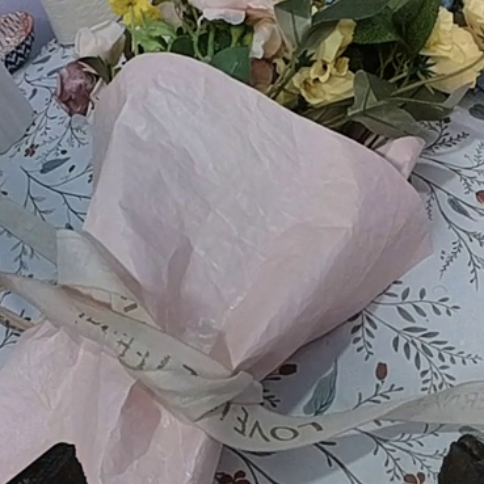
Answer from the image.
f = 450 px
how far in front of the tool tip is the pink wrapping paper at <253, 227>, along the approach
Around 12.4 cm

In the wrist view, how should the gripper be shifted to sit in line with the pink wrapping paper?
Left by 0.2 cm, up by 0.6 cm

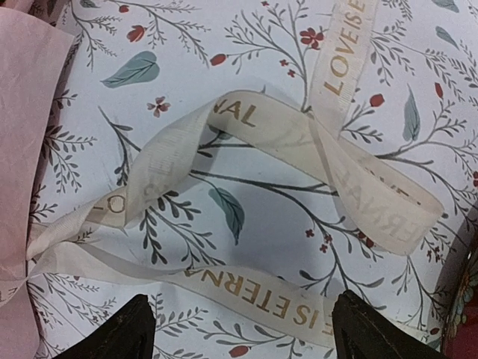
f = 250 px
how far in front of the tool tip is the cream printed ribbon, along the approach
Around 0.6 cm

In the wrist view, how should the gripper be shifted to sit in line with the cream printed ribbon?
Right by 5.4 cm, up by 4.2 cm

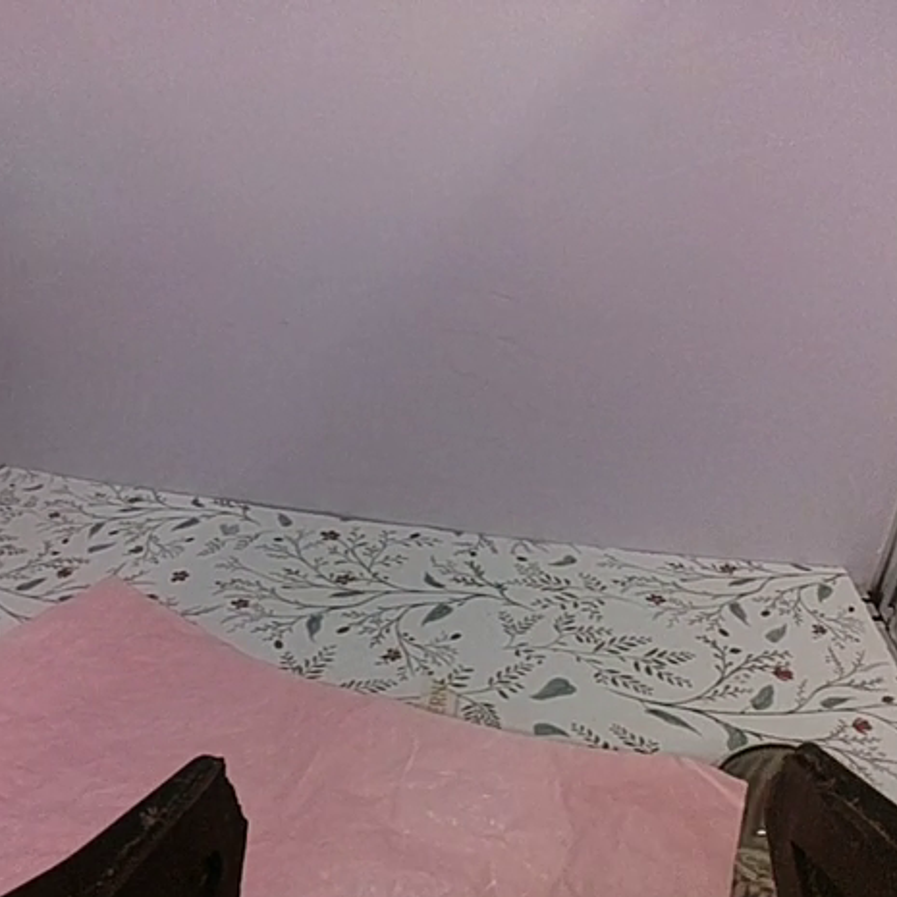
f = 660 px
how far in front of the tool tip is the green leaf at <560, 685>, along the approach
Around 26.0 cm

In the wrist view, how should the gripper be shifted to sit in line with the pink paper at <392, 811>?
Left by 5.4 cm, down by 20.5 cm

